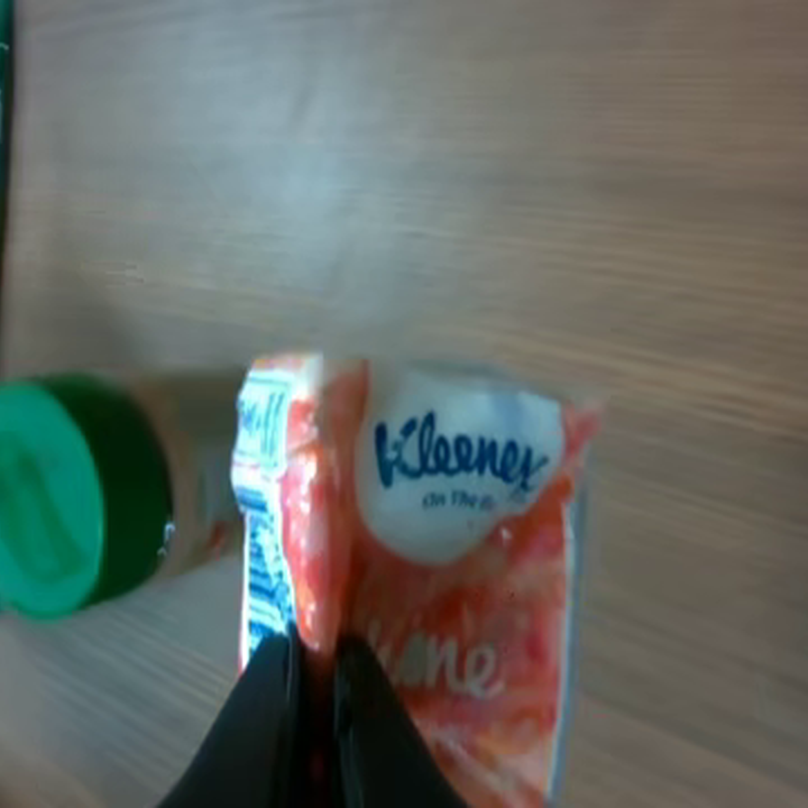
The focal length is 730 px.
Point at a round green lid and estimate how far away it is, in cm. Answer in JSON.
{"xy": [61, 470], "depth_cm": 18.4}
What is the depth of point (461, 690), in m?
0.100
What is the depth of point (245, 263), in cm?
25.0
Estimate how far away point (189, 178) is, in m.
0.261
